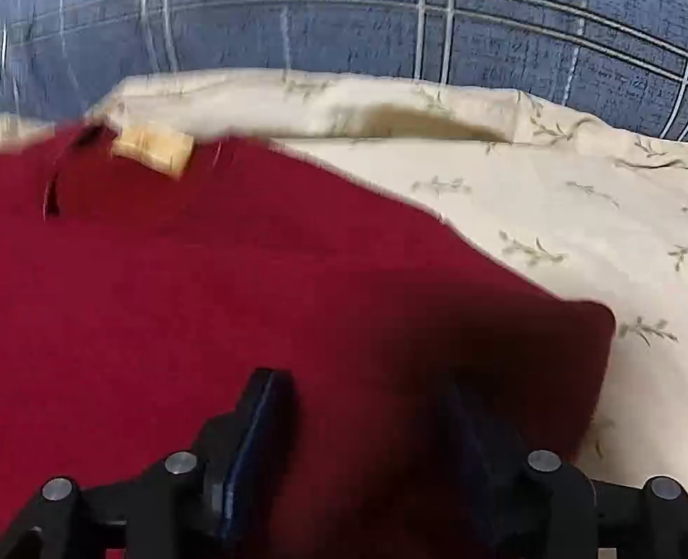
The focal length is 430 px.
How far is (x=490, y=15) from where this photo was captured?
0.584ft

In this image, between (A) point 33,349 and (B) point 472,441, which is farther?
(A) point 33,349

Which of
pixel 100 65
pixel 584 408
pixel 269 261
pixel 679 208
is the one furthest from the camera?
pixel 100 65

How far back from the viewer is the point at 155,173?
0.643 feet

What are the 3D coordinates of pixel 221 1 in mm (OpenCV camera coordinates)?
(-68, -149, 193)

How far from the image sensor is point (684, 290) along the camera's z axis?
5.26 inches

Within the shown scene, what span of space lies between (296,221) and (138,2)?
0.578 ft

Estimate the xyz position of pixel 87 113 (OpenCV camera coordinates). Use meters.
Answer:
(-0.177, -0.112, 0.244)

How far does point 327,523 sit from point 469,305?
2.85 inches

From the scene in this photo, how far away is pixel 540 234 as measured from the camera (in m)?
0.159

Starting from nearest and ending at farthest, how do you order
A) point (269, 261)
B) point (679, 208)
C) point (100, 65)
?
point (269, 261) → point (679, 208) → point (100, 65)

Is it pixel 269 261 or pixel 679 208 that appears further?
pixel 679 208

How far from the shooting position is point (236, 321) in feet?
0.411

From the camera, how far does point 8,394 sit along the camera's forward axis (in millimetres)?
111

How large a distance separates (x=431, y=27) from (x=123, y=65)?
7.23 inches

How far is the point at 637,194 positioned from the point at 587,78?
68 mm

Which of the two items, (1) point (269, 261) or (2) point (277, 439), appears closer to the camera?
(2) point (277, 439)

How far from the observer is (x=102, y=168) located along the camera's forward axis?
0.196 m

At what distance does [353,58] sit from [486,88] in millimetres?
71

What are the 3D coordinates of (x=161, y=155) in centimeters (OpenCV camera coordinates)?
(-9.2, -6.1, 19.9)

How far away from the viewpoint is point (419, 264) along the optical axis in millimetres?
145

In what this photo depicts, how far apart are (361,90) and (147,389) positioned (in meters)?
0.168

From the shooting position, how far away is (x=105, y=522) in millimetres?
65
